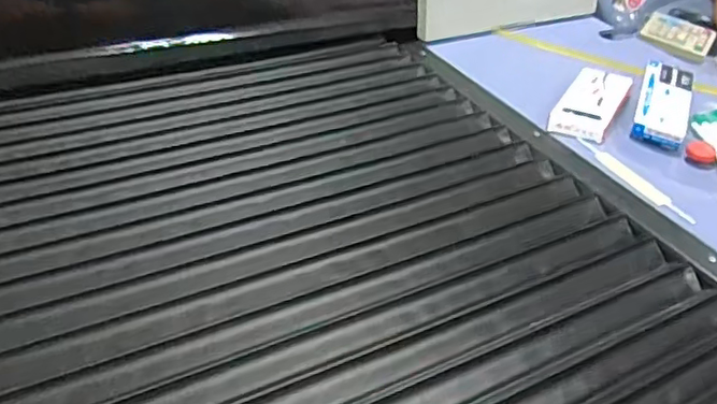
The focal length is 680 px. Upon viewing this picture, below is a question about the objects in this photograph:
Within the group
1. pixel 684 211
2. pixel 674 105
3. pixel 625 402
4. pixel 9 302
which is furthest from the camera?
pixel 674 105

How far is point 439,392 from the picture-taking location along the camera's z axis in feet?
1.717

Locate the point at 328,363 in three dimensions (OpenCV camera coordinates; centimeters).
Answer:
(-2.3, 13.2, 55.4)

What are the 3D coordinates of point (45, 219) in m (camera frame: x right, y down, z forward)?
(-0.298, 0.018, 0.697)

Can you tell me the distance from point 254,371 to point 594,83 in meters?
0.604

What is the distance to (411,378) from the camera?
1.751 feet

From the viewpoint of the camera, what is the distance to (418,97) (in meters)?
0.911

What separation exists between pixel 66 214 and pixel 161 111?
0.206 metres

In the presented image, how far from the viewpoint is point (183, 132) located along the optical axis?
84.6cm

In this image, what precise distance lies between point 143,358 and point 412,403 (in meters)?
0.213

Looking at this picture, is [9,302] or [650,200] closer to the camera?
[9,302]

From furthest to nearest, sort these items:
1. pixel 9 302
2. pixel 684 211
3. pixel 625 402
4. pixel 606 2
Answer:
pixel 606 2
pixel 684 211
pixel 9 302
pixel 625 402

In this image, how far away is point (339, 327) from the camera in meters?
0.573

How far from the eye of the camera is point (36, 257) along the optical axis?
2.129 feet

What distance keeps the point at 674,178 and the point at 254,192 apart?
492mm

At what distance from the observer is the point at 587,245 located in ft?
2.170

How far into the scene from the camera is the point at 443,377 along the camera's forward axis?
53.5 centimetres

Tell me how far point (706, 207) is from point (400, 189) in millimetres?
339

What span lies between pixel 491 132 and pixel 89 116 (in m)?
0.476

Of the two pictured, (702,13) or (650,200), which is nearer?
(650,200)

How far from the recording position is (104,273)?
0.639m

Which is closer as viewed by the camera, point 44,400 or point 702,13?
point 44,400

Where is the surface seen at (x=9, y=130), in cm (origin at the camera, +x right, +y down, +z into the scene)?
(-38.4, -7.9, 81.1)
